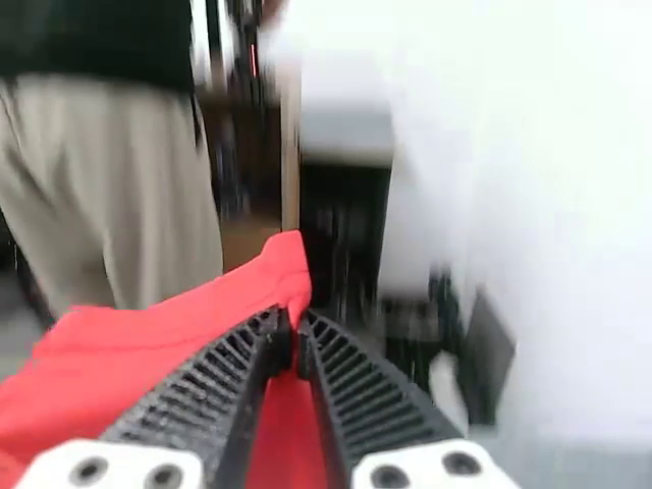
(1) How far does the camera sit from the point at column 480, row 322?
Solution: 1188 millimeters
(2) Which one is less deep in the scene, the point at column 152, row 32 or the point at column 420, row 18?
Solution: the point at column 152, row 32
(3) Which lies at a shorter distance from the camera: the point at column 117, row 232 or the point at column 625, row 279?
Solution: the point at column 117, row 232
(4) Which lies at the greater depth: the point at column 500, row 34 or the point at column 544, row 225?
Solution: the point at column 500, row 34
